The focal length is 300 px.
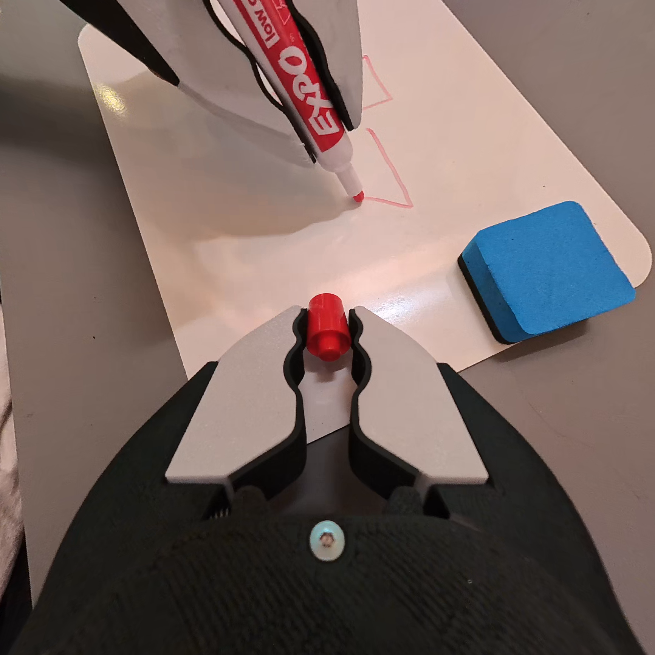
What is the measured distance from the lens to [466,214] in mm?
160

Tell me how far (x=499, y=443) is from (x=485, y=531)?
0.02 m

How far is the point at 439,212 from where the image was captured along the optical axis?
0.16 metres

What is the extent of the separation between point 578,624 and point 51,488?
19.0cm

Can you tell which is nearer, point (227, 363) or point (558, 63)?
point (227, 363)

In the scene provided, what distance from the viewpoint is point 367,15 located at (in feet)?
0.66

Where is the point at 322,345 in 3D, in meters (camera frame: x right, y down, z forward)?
(-0.002, 0.007, 0.117)

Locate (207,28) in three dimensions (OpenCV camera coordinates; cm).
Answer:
(-3.9, -9.6, 9.8)

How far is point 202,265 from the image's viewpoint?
0.16 m

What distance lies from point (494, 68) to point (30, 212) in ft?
0.95

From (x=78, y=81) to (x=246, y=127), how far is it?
0.18 meters

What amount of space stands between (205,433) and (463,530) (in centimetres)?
5.7

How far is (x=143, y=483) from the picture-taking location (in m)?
0.06

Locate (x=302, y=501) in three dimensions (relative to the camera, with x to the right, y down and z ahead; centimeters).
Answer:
(-1.1, 7.5, 13.0)

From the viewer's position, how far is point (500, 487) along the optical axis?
0.06m

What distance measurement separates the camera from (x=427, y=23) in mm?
198

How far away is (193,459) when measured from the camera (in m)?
0.07

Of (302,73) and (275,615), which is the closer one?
(275,615)

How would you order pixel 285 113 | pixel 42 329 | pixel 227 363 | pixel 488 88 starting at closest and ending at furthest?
1. pixel 227 363
2. pixel 285 113
3. pixel 42 329
4. pixel 488 88

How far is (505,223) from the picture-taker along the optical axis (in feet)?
0.44

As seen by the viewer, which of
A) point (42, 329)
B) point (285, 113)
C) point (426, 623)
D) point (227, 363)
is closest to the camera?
point (426, 623)

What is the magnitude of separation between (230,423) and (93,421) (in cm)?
11.5
